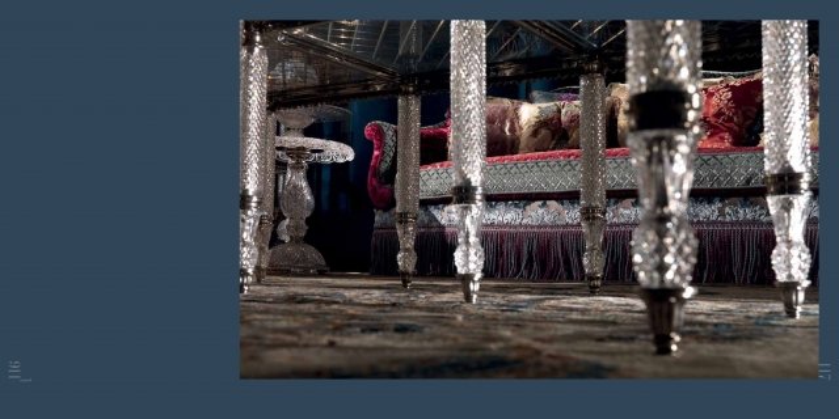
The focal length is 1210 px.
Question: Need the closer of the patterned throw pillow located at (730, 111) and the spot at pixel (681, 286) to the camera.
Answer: the spot at pixel (681, 286)

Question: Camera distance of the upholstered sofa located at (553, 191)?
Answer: 4.57 m

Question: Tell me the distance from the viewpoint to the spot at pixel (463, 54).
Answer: 3.23 m

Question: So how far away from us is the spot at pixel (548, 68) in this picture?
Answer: 3.88 m

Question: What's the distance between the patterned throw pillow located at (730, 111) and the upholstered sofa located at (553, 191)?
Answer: 0.74 m

